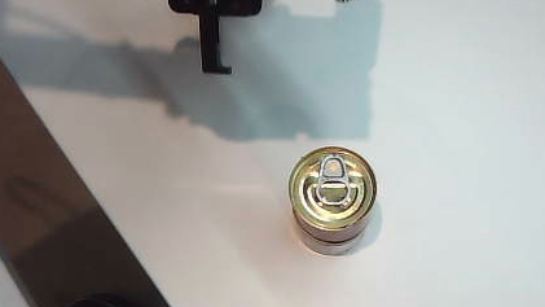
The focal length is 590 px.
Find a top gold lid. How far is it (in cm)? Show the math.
Location: (333, 185)
Endpoints: (291, 207), (377, 185)
Size in the image = sqrt((377 - 291)^2 + (207 - 185)^2) = 89 px
Real size: about 5.4 cm
Depth = focal length * real size / size in the image = 590 * 5.4 / 89 = 35.8 cm
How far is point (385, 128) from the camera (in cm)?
44.7
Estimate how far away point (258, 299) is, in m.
0.41
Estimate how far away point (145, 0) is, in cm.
47.3
